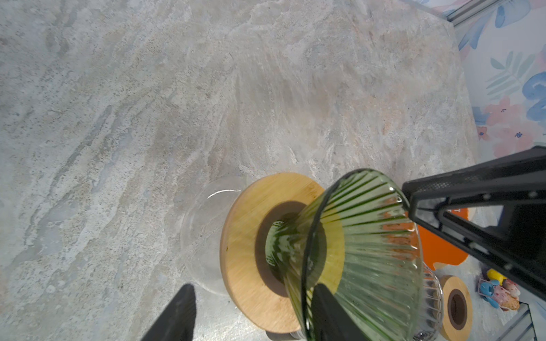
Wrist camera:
I want to know how far the surface at (142, 17) is from the camera.

In this image, the depth of the surface at (142, 17) is roughly 247 millimetres.

I want to know how far the surface at (327, 24) is from the camera.

In this image, the depth of the surface at (327, 24) is roughly 403 millimetres.

I want to know how far the surface at (338, 338) is from the camera.

In this image, the depth of the surface at (338, 338) is roughly 69 millimetres.

